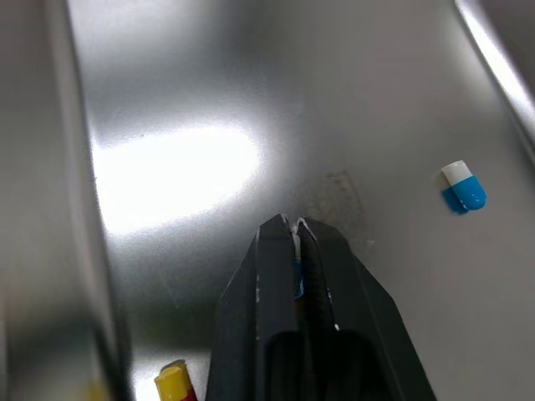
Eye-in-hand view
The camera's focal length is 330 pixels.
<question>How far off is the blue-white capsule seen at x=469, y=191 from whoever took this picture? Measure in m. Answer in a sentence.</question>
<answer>The camera is separated from the blue-white capsule seen at x=469, y=191 by 0.105 metres.</answer>
